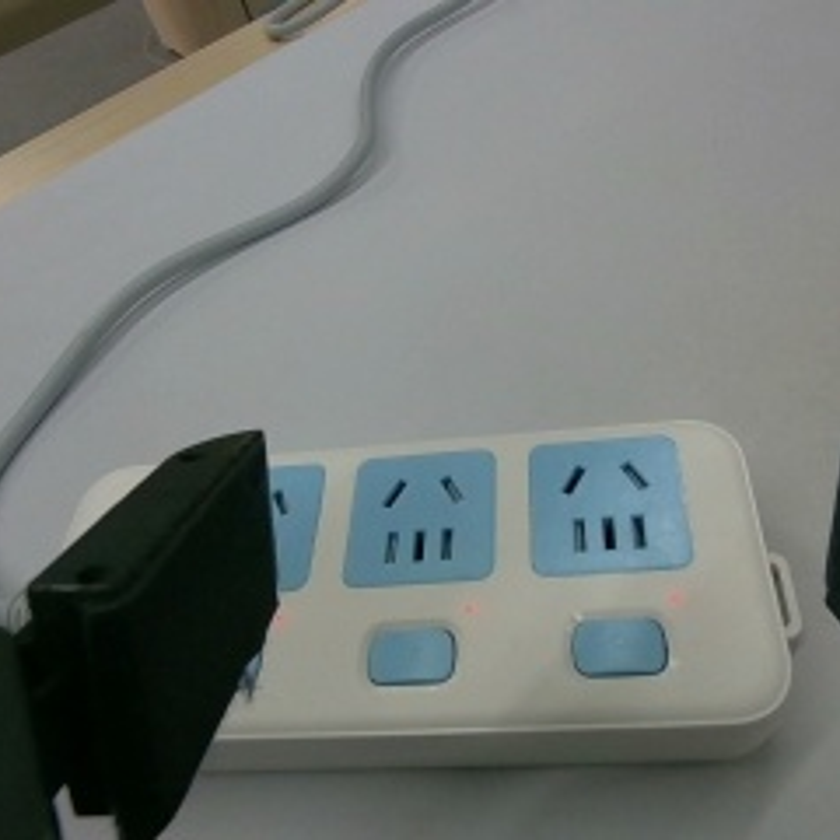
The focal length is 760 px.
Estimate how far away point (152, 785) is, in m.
0.069
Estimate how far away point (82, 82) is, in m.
1.985
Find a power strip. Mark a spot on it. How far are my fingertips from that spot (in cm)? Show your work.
Where the fingertips would meet: pixel (558, 471), depth ≈ 11.4 cm
Power strip: pixel (537, 617), depth ≈ 15.8 cm
Ahead = object depth − fingertip depth = 15.8 − 11.4 = 4.4 cm
Right of the fingertips ≈ -0.1 cm
Down from the fingertips ≈ 3.3 cm
Distance = √(ahead² + right² + down²) = √(4.4² + (-0.1)² + 3.3²) = 5.5 cm
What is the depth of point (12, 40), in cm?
167.4
